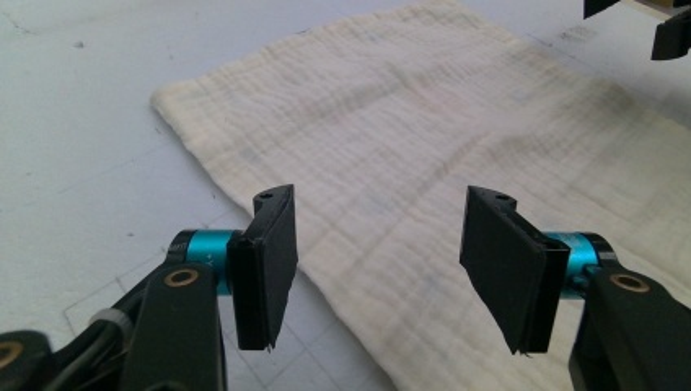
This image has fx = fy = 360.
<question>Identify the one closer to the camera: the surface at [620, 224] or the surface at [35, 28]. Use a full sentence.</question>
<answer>Checking the surface at [620, 224] against the surface at [35, 28], the one with less depth is the surface at [620, 224].</answer>
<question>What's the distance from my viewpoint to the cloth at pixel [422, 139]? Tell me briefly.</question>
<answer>The depth of the cloth at pixel [422, 139] is 22 cm.</answer>
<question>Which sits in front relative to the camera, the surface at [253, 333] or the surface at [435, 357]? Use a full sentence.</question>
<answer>Checking the surface at [253, 333] against the surface at [435, 357], the one with less depth is the surface at [253, 333].</answer>
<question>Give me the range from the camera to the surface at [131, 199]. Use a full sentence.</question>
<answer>The surface at [131, 199] appears at a camera distance of 16 cm.</answer>
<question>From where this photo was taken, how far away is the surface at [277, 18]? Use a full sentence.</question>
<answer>The surface at [277, 18] lies at roughly 29 cm from the camera.</answer>
